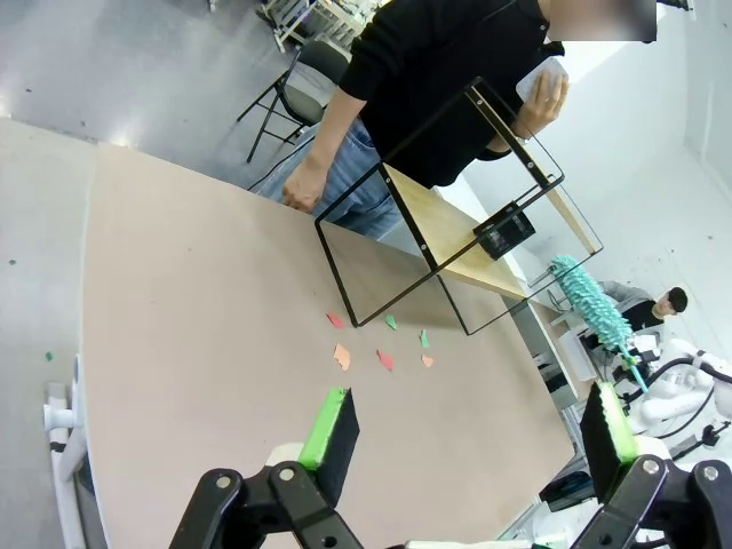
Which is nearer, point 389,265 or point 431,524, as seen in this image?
point 431,524

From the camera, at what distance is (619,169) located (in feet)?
9.391

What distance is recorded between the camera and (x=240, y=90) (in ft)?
7.763

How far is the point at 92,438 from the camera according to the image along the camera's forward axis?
255 millimetres

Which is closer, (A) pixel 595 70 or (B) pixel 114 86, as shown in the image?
(B) pixel 114 86

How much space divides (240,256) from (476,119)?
498 millimetres

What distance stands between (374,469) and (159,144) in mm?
1622

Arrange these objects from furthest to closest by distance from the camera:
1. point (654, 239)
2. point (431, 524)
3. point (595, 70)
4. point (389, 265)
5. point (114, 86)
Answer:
1. point (654, 239)
2. point (595, 70)
3. point (114, 86)
4. point (389, 265)
5. point (431, 524)

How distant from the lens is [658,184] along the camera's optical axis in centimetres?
294.1

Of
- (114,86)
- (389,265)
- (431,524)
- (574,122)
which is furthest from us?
(574,122)

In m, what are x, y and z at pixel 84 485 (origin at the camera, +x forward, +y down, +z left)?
(0.796, 0.527, 0.725)

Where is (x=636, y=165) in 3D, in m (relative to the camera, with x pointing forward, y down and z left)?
(2.895, -0.979, -2.292)

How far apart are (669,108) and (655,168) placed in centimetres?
69.4

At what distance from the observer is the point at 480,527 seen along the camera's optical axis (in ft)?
1.789

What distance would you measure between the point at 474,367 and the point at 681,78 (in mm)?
3050

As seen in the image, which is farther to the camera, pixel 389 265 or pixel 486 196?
pixel 486 196

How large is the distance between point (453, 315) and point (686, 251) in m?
3.023

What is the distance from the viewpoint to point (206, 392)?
0.366 metres

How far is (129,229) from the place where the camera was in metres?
0.401

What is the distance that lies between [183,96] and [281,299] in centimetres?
186.4

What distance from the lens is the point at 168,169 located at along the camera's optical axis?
19.55 inches

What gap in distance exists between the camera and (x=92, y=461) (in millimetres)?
245

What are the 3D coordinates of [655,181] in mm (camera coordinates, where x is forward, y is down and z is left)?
(2959, -879, -2561)
